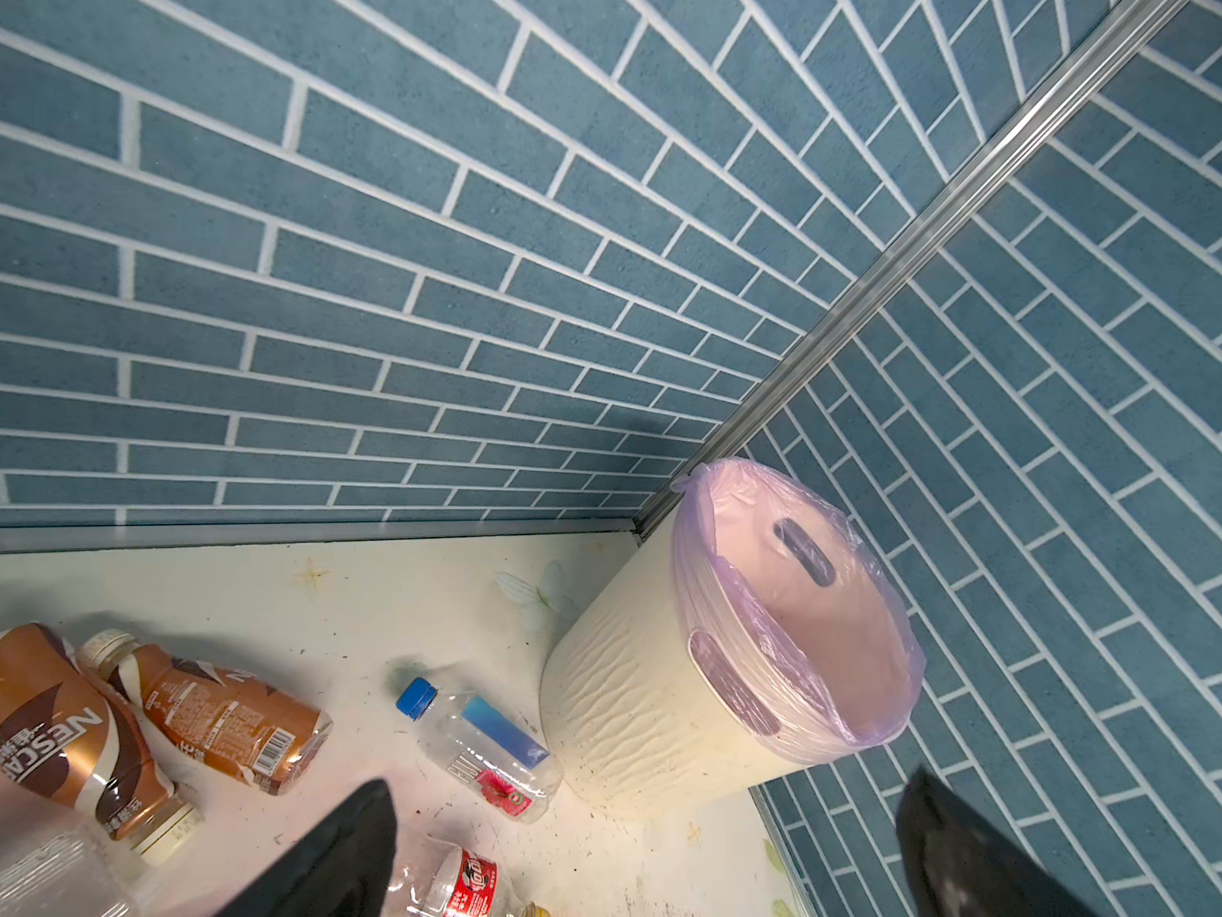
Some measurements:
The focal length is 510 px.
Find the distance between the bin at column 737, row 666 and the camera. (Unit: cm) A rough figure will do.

The bin at column 737, row 666 sits about 37 cm away.

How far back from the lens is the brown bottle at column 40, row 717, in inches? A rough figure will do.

About 12 in.

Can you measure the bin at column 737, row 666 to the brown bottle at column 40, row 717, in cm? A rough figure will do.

Approximately 44 cm.

